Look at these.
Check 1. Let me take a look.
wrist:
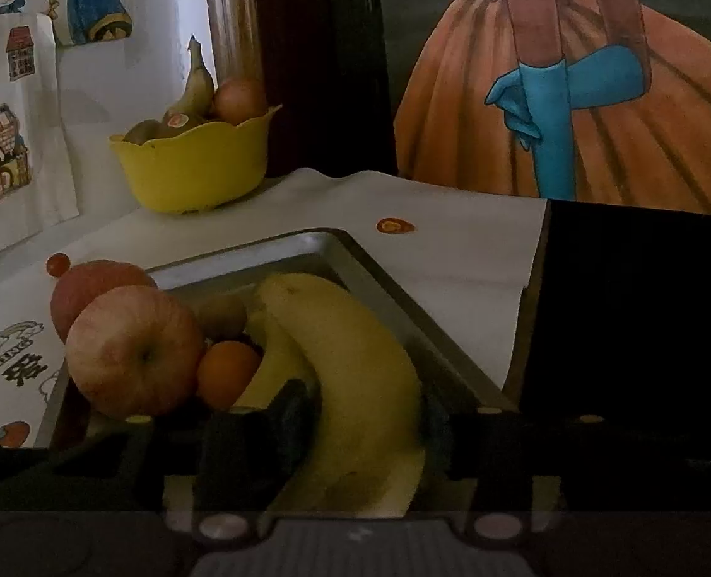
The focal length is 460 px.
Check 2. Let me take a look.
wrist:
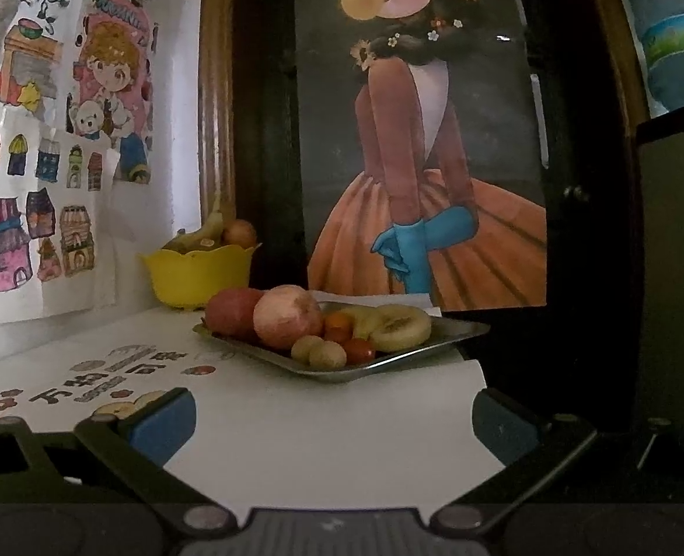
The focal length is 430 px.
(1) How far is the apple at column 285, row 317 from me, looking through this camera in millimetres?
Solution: 391
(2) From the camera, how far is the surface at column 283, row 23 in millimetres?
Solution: 1013
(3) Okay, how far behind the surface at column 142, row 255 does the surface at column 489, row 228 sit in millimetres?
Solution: 312
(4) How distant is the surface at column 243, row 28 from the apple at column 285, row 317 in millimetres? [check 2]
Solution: 817
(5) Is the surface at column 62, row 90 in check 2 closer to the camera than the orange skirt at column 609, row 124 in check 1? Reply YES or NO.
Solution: YES.
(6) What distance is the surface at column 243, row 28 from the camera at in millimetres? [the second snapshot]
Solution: 883
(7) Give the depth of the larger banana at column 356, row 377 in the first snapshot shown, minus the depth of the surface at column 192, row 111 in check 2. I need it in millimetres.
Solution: -698
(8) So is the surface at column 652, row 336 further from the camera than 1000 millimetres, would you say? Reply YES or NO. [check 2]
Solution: NO.
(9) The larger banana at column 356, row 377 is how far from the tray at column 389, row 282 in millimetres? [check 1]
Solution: 143
